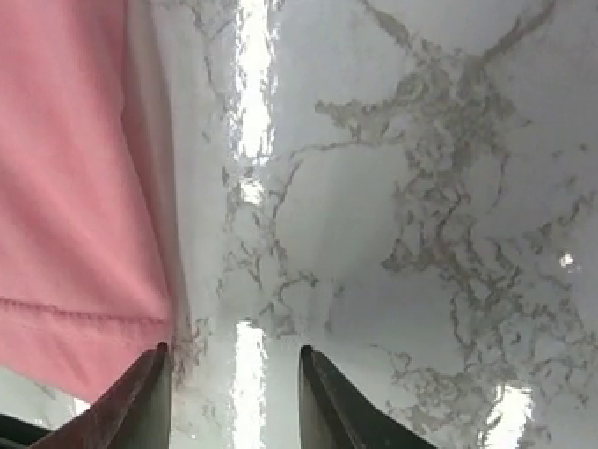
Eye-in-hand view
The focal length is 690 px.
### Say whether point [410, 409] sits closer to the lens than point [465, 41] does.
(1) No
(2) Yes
(1) No

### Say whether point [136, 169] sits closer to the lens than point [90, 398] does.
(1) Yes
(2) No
(1) Yes

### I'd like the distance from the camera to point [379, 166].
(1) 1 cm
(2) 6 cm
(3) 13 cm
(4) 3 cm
(3) 13 cm

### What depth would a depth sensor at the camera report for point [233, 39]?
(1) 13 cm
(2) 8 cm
(1) 13 cm

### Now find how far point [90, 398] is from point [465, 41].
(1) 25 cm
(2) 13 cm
(2) 13 cm

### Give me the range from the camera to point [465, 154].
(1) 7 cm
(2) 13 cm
(2) 13 cm

